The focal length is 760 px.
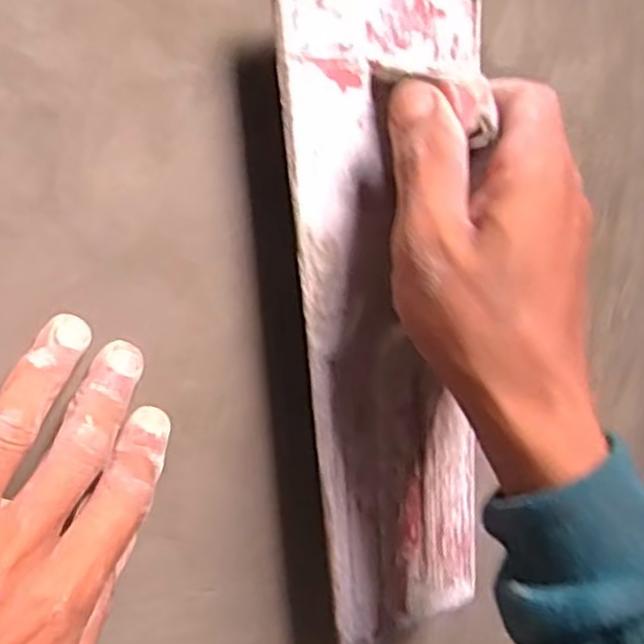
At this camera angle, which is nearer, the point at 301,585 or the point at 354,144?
the point at 354,144

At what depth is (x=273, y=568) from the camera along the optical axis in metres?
0.361

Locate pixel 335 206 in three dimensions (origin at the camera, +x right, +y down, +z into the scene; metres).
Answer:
(0.006, -0.047, 0.307)

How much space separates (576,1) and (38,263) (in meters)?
0.322

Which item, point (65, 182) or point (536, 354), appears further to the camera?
point (65, 182)

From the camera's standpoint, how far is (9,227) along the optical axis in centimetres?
27.5

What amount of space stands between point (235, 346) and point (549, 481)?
0.145 metres

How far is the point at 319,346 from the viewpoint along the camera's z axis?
31.3 cm

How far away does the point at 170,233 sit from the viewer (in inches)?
12.04

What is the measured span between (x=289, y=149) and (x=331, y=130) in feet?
0.068

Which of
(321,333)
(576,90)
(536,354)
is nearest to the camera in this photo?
(536,354)

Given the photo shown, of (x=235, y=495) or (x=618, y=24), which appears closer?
(x=235, y=495)

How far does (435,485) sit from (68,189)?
21.4 centimetres

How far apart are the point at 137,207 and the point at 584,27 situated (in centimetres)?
28.0

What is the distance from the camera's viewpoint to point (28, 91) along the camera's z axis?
272 millimetres

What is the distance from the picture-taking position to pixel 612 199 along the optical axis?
45.3 centimetres

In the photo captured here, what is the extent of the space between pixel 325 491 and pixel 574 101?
0.845 ft

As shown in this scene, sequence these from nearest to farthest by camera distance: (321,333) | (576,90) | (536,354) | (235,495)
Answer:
(536,354) → (321,333) → (235,495) → (576,90)

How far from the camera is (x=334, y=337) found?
1.037 feet

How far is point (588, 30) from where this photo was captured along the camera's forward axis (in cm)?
42.6

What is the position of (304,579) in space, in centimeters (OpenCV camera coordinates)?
(-0.9, 12.6, 37.2)

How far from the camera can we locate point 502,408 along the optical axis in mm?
253

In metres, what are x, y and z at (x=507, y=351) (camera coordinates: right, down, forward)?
(0.061, 0.010, 0.253)
